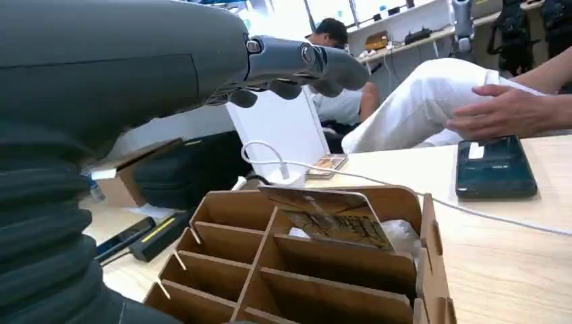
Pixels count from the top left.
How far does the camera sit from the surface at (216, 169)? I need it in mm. 645
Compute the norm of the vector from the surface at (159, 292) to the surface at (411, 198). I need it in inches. 8.5
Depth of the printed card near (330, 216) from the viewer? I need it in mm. 145
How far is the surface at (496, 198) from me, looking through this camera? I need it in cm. 33.1
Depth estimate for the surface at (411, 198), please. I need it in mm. 173
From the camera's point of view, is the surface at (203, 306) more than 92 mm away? Yep
